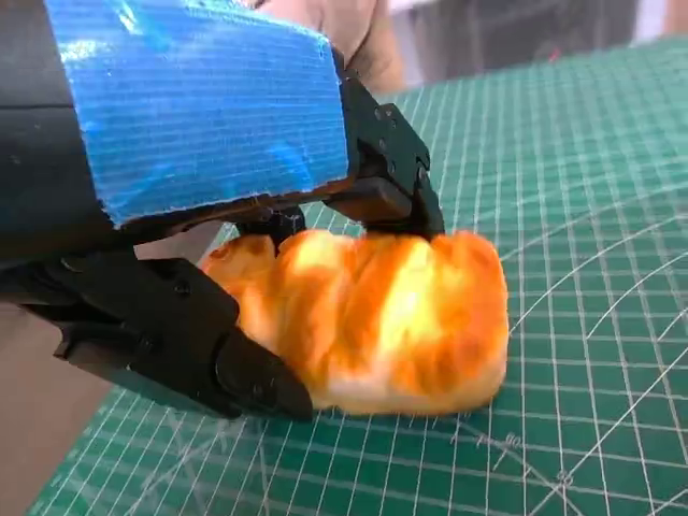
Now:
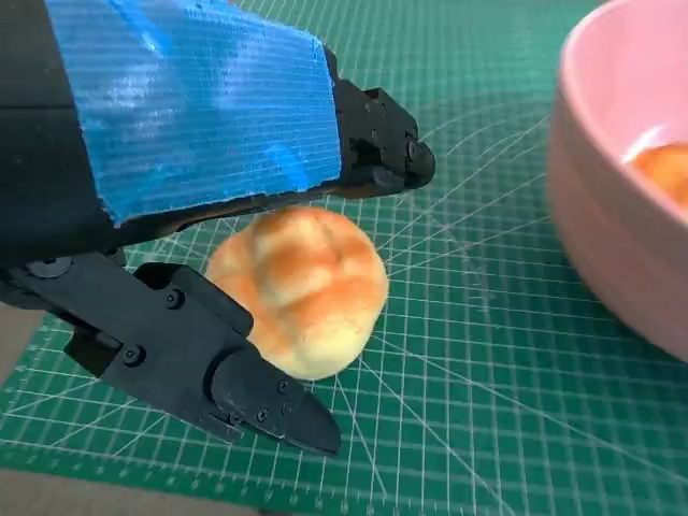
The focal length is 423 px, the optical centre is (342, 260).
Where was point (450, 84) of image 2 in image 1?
[588, 186]
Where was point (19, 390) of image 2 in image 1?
out of view
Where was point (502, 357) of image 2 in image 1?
out of view
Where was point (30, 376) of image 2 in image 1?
out of view
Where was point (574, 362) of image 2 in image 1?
out of view
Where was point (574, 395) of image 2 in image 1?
out of view
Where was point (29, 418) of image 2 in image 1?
out of view
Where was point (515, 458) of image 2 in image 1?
out of view
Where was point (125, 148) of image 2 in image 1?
on the gripper
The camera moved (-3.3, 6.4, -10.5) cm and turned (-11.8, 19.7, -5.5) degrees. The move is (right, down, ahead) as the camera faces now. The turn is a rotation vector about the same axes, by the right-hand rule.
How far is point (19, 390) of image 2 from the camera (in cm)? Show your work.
In image 1: out of view, so can't triangulate
Depth ~ 18.1 cm
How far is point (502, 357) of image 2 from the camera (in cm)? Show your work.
In image 1: out of view, so can't triangulate
Depth ~ 18.8 cm
